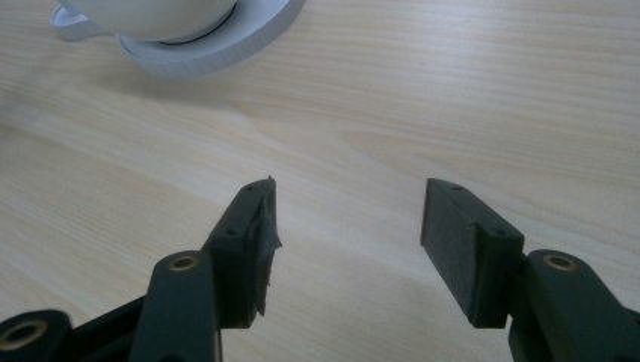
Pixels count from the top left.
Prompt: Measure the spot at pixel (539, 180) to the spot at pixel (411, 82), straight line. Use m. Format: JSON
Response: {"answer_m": 0.090}

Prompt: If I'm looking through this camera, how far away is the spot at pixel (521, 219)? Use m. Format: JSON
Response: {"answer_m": 0.149}

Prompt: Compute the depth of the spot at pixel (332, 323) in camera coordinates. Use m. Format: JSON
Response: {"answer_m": 0.145}

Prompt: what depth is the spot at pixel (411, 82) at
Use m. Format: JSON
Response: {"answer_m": 0.201}

